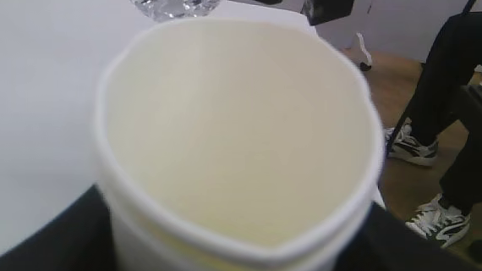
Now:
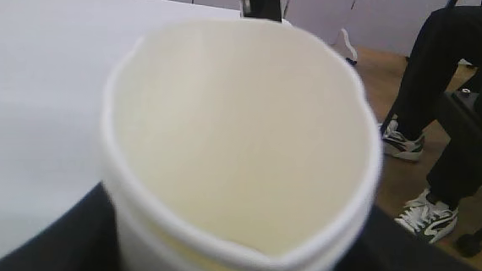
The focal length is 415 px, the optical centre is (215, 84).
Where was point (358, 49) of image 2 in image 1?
[372, 54]
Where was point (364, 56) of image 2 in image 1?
[379, 61]
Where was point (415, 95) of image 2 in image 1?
[430, 100]
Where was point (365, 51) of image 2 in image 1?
[381, 56]
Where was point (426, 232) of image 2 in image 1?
[438, 237]
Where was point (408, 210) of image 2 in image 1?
[419, 214]
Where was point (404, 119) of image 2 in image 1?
[418, 124]
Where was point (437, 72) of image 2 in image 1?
[453, 77]
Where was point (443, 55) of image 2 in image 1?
[460, 60]
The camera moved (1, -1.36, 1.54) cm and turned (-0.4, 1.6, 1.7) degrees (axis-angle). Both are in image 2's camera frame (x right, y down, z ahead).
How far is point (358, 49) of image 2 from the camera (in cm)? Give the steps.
Match in image 1: (372, 54)
Lens distortion: small
Corrected for the turn = (372, 54) rotated by (0.4, -1.6, -1.7) degrees = (358, 47)
Shift in y = 47 - 49 = -2 px, too small to triangulate
Depth ~ 215.6 cm
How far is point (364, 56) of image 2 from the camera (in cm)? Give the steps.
Match in image 1: (379, 61)
Lens distortion: small
Corrected for the turn = (379, 61) rotated by (0.4, -1.6, -1.7) degrees = (365, 54)
Shift in y = 54 - 56 = -2 px, too small to triangulate
Depth ~ 211.5 cm
